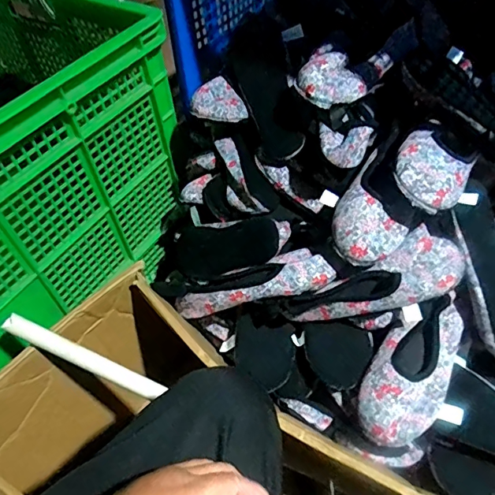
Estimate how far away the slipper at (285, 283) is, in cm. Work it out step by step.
Opposite edges: (175, 308), (330, 266)
Actual size across the line of sight ≈ 23.4 cm
Apparent size = √((330 − 175)² + (308 − 266)²) = 161 px
Focal length ≈ 460 px
Distance = focal length × actual size ÷ apparent size = 460 × 23.4 ÷ 161 = 66.9 cm
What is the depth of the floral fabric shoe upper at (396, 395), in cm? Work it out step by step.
Opposite edges: (451, 300), (385, 447)
Actual size across the line of sight ≈ 21.0 cm
Apparent size = √((451 − 385)² + (447 − 300)²) = 161 px
Distance = focal length × actual size ÷ apparent size = 460 × 21.0 ÷ 161 = 60.0 cm
